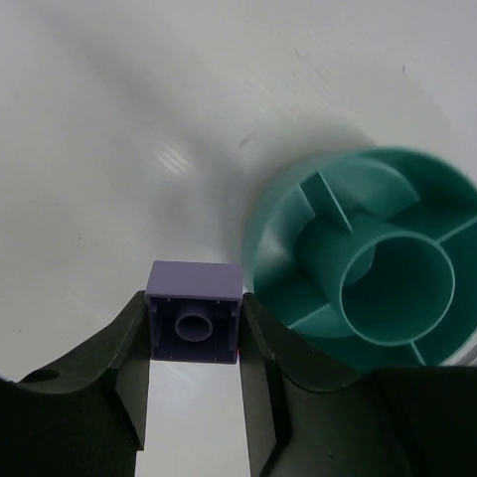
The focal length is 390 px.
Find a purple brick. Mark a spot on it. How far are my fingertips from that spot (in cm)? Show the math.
Where the fingertips would meet: at (195, 300), depth ~ 14.9 cm
Purple brick: at (194, 298), depth ~ 12.8 cm
Forward = object depth - fingertip depth = 12.8 - 14.9 = -2.1 cm
Right of the fingertips ~ 0.0 cm
Down from the fingertips ~ -0.3 cm
Total distance = sqrt(forward**2 + right**2 + down**2) = sqrt((-2.1)**2 + 0.0**2 + (-0.3)**2) = 2.1 cm
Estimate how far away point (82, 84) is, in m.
0.293
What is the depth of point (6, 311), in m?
0.332
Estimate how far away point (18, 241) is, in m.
0.319
